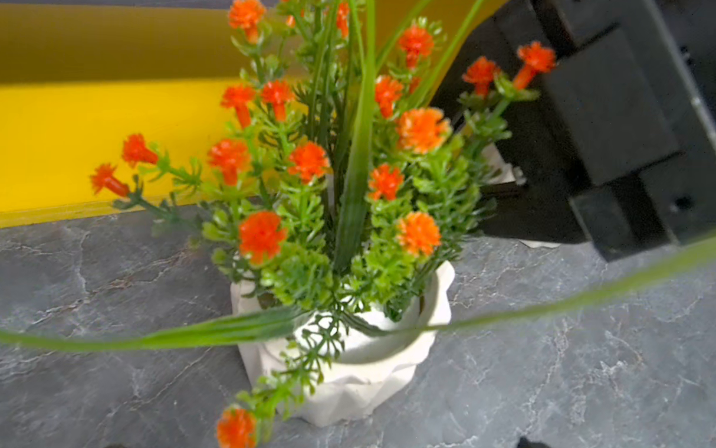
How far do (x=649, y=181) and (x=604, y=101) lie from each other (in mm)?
19

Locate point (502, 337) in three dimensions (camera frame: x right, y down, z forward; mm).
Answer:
(91, 69, 265)

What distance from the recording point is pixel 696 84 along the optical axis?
3.74 inches

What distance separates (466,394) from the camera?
9.25 inches

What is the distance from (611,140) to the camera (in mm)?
93

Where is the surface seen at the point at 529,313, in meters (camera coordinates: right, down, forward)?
(0.113, 0.057, 0.278)

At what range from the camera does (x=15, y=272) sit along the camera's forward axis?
7.65 inches

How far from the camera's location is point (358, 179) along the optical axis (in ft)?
0.348

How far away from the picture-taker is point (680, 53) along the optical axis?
9.3cm

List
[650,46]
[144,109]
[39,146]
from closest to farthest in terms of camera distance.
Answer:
[650,46] → [39,146] → [144,109]

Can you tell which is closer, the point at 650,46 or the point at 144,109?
the point at 650,46

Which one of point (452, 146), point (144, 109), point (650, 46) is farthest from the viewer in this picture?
point (144, 109)

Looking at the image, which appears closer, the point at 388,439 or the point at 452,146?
the point at 452,146

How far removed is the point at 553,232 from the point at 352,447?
14.9 cm

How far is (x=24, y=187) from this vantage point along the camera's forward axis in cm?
21.4

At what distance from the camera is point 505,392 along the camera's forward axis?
243 mm

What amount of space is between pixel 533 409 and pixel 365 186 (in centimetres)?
20.2

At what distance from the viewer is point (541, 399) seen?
9.75 inches

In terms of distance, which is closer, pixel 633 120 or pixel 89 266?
pixel 633 120

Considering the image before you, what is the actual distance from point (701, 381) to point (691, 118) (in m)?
0.290

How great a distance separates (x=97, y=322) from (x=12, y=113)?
0.152m

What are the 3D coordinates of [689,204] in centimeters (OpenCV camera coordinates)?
(6.7, -0.3, 9.0)

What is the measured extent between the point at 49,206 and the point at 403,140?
0.732 ft
